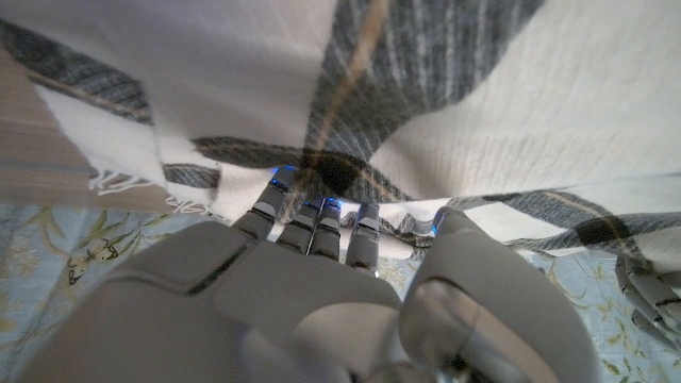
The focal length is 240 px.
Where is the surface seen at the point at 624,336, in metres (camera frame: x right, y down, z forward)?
(0.701, 0.318, 0.596)

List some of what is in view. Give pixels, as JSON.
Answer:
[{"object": "scarf", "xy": [458, 97]}]

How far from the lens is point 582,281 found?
60.9 centimetres

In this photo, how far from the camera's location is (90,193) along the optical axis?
31.7cm

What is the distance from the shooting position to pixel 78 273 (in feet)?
1.376

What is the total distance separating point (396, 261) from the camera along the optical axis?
0.524 metres

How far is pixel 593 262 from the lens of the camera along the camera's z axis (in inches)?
24.87

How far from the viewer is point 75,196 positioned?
0.333 meters

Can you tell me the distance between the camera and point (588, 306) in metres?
0.594

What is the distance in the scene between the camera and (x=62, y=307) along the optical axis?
1.331 ft

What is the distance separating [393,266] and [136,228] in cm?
51.3

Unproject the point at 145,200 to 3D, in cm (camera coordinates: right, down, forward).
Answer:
(-29.6, 0.1, 35.1)
